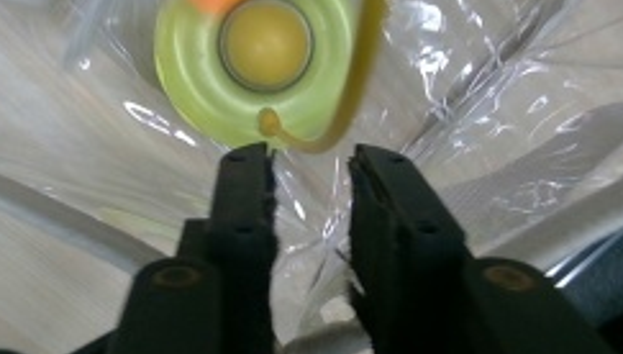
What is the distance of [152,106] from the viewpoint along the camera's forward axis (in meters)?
0.26

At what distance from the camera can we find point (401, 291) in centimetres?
7.9

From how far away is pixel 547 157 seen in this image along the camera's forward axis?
0.33 metres

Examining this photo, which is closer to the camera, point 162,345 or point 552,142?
point 162,345

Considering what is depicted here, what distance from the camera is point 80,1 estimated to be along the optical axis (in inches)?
9.40

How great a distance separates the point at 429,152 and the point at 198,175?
0.408ft

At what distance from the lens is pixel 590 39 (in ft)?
1.03

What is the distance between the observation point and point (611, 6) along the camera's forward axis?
1.023 ft

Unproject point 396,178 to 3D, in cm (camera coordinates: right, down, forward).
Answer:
(1.4, 0.0, 9.5)

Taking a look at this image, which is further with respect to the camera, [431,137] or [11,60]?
[431,137]

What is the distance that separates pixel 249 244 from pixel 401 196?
2.6 cm

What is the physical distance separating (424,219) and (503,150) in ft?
0.84

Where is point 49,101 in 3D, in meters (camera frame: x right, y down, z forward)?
(-0.122, -0.035, 0.250)

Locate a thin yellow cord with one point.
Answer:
(367, 3)

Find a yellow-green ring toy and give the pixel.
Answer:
(257,52)

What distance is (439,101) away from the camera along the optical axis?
302mm

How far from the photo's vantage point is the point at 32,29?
0.24m

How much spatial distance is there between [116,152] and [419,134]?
6.20 inches

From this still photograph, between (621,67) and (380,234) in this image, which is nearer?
(380,234)
